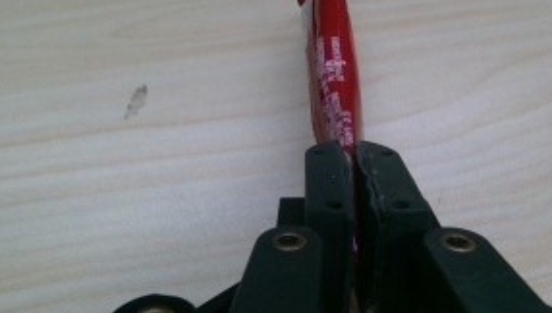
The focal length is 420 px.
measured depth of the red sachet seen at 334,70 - 127 millimetres
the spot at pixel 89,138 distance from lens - 162 millimetres
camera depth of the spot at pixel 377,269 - 80 millimetres
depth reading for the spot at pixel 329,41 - 131 millimetres
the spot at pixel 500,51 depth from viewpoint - 180 millimetres
